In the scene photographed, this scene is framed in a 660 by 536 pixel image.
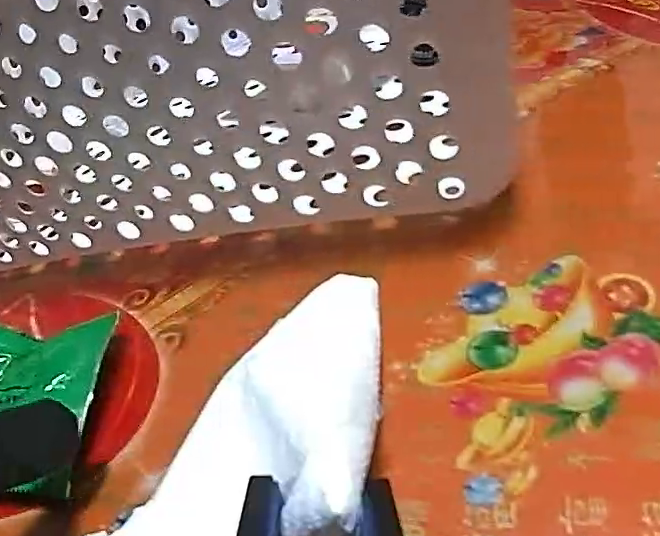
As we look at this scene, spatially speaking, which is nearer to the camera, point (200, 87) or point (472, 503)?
point (472, 503)

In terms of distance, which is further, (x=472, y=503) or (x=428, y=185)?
(x=428, y=185)

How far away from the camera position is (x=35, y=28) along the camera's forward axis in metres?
0.152

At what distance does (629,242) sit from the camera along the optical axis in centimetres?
17.9

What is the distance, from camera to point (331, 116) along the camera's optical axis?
0.171 meters

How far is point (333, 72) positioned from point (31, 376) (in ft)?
0.440

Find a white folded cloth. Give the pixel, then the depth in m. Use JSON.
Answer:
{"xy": [293, 440], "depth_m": 0.119}

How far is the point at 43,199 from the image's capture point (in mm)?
207

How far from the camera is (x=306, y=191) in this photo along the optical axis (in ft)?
0.634

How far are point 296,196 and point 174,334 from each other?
0.062m

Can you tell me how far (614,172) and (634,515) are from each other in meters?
0.132

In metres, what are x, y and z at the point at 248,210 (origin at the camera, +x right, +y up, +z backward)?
(-0.028, 0.020, -0.208)

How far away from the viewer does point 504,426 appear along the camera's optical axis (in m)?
0.144

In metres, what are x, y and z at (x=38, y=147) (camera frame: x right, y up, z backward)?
(-0.096, 0.042, -0.186)

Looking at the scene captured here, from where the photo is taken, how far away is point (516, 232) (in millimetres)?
196

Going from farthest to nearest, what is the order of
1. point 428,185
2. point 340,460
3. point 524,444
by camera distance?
point 428,185 → point 524,444 → point 340,460

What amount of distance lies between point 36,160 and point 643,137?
8.91 inches

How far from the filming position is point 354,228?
21.8 cm
